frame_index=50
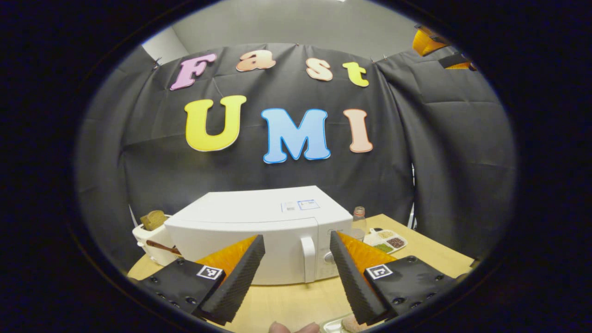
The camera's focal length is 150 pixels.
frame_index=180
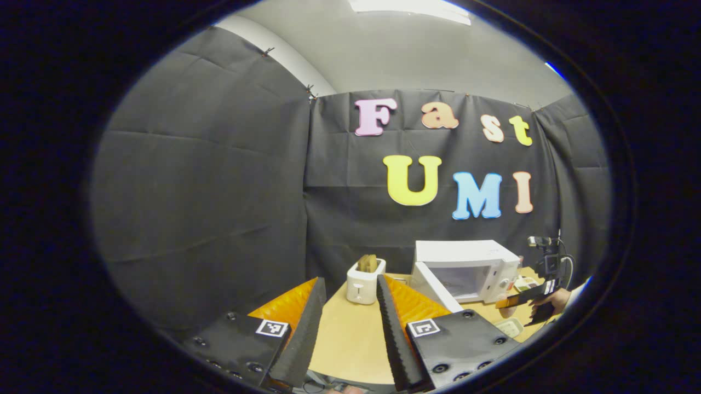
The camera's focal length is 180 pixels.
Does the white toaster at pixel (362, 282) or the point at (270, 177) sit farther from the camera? The point at (270, 177)
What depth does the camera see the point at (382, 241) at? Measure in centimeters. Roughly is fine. 103 cm
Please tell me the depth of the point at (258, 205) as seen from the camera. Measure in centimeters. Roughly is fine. 75 cm
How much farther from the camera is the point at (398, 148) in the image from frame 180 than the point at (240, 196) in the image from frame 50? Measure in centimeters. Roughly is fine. 58 cm
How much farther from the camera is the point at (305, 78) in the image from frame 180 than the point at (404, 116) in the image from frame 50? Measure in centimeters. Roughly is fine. 91 cm
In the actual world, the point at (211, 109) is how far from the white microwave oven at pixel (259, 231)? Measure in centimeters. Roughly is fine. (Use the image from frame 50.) 75 cm
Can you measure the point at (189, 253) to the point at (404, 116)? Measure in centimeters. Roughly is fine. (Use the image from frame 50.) 145 cm
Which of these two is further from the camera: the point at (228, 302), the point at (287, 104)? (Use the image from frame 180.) The point at (287, 104)
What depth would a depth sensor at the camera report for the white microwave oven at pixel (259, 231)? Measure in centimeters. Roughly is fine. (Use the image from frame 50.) 26 cm
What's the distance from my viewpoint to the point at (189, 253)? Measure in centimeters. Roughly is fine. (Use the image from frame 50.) 23 cm
